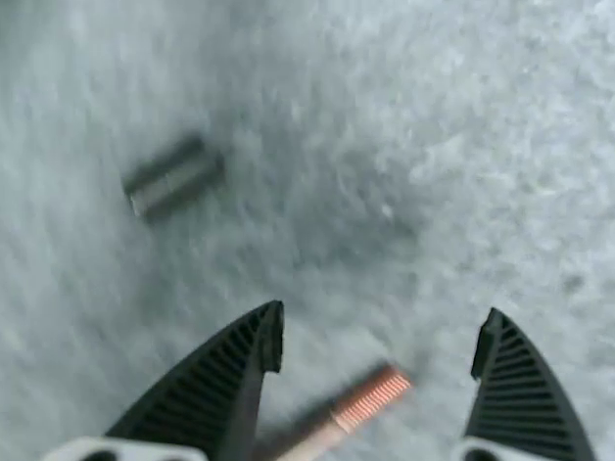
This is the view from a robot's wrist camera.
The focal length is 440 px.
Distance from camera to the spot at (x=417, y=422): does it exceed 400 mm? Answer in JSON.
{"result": false}

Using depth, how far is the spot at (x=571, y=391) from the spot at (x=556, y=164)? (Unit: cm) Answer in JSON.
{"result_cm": 8.4}

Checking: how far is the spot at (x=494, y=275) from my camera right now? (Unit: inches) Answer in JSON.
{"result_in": 6.4}

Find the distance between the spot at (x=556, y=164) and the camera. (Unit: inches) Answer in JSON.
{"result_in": 6.7}

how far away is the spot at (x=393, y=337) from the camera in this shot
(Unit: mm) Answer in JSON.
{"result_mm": 160}

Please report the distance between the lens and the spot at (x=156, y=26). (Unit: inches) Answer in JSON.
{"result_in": 7.4}

